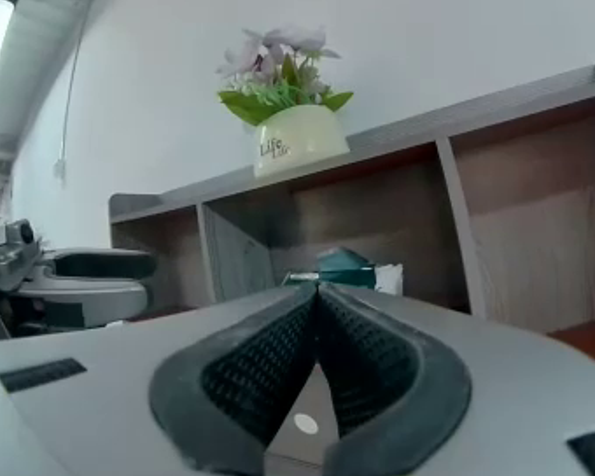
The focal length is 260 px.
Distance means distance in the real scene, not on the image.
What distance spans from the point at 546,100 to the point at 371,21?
29.7 centimetres

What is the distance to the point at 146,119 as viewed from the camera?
2.127 feet

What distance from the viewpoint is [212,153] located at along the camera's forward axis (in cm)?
51.2

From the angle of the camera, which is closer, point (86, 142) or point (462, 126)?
point (462, 126)

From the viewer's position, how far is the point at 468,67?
25.7 cm

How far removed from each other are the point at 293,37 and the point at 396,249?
0.31 metres

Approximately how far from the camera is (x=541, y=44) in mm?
198

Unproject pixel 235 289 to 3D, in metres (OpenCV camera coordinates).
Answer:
(-0.089, 0.076, 0.395)

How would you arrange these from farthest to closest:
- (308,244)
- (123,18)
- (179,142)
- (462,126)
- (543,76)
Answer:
(123,18) → (179,142) → (308,244) → (543,76) → (462,126)

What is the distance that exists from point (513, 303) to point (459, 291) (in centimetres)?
7.4

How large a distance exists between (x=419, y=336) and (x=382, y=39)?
40.8 cm

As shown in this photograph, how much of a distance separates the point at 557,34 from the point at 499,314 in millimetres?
388

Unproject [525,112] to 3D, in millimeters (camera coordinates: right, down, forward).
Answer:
(193, -92, 157)

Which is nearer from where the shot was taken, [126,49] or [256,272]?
[256,272]

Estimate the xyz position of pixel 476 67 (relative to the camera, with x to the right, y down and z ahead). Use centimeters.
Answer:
(23.9, -21.2, 25.1)

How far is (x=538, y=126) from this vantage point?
0.670 feet

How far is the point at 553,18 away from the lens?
17.6 centimetres

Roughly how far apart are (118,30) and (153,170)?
79.8 cm

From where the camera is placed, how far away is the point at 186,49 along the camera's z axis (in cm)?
54.0

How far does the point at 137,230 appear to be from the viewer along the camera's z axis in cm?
55.7

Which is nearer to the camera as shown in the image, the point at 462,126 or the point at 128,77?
the point at 462,126

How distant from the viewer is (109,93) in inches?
31.39

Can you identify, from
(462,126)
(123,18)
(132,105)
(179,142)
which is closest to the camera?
(462,126)
